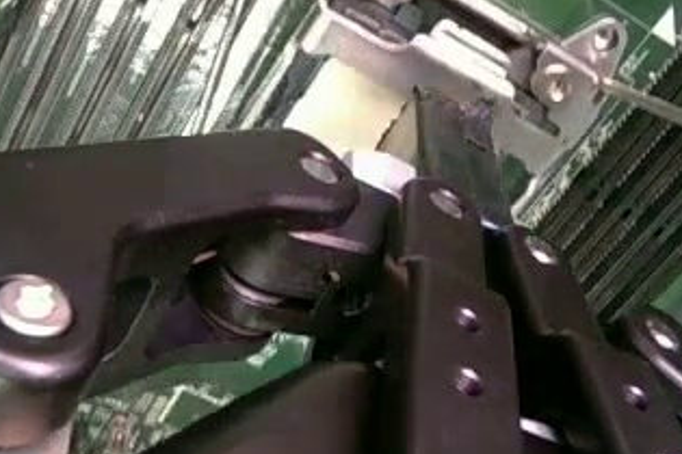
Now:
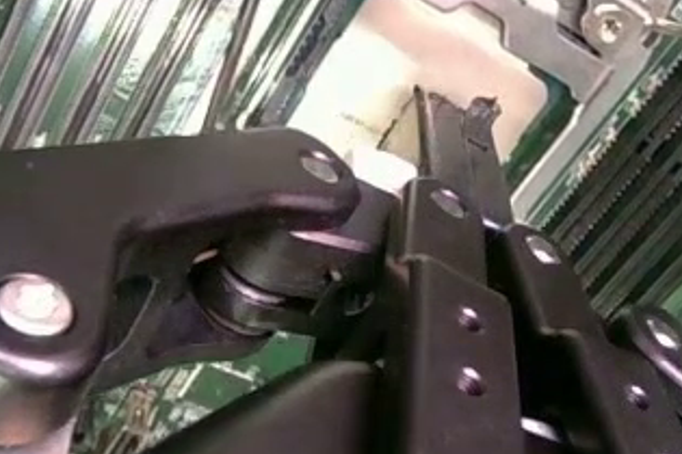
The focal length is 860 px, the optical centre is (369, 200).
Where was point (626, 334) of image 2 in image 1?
on the gripper
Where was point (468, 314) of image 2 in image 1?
on the gripper
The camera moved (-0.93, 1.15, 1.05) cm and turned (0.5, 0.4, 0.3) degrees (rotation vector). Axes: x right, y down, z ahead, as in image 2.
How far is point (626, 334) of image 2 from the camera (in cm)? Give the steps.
Same point in image 1: it moves with the camera, so can't triangulate
Depth by eye ≈ 11.5 cm
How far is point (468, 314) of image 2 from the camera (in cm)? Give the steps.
Same point in image 1: it moves with the camera, so can't triangulate
Depth by eye ≈ 9.4 cm
